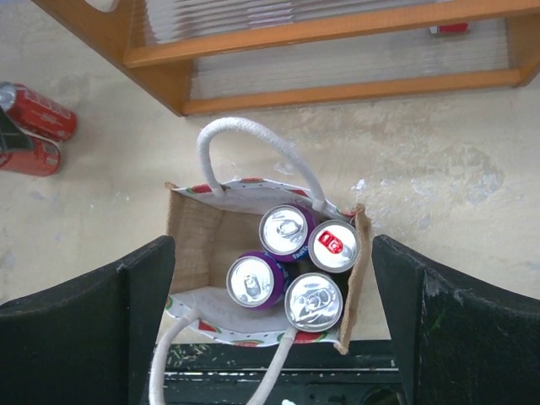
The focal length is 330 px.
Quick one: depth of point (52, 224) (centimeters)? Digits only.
57.8
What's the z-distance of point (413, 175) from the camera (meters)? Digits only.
0.444
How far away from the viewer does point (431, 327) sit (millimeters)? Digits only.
93
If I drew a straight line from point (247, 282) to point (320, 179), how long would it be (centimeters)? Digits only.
19.3
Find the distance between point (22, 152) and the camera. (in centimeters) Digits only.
48.5
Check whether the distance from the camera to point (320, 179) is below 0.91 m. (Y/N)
Y
